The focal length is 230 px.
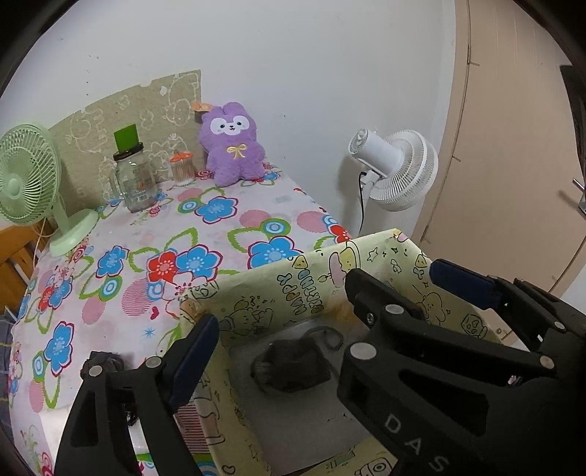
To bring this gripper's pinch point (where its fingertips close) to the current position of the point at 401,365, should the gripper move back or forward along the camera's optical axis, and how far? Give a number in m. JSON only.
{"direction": "back", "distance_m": 0.079}

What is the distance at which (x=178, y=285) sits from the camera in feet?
0.872

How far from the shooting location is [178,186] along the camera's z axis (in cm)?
47.8

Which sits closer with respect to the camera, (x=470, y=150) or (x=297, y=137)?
(x=297, y=137)

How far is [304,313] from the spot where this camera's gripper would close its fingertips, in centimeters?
7.4

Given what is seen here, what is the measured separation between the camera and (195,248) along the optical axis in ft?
1.042

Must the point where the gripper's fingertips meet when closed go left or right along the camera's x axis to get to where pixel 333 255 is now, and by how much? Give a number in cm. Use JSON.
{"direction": "right", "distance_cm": 3.0}

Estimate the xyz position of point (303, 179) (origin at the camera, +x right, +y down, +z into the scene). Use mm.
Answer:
(28, -256, 729)

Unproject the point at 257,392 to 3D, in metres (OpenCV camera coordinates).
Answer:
(-0.034, 0.120, 0.172)

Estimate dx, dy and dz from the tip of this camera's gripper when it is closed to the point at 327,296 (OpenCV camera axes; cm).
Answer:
(3.0, 0.2, 7.1)

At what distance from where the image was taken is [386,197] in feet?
2.073

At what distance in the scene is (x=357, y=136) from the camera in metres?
0.589

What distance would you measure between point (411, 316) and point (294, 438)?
15.4 cm

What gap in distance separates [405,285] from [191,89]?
598 mm

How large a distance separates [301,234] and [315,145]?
0.452 metres

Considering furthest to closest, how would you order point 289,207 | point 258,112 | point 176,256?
point 258,112 > point 289,207 > point 176,256

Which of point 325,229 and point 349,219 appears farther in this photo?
point 349,219

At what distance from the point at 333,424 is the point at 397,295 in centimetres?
14.3

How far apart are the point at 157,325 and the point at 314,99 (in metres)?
0.674

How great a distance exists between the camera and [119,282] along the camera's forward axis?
0.858 ft

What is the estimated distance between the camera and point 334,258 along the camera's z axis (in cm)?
17.7

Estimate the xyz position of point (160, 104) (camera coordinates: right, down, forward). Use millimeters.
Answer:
(-327, -370, 382)

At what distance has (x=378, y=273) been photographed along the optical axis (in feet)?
0.716

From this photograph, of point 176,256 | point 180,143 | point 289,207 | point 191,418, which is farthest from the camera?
point 180,143

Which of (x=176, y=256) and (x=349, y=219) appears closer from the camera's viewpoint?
(x=176, y=256)

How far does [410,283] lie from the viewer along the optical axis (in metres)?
0.187

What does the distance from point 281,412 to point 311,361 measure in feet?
0.180
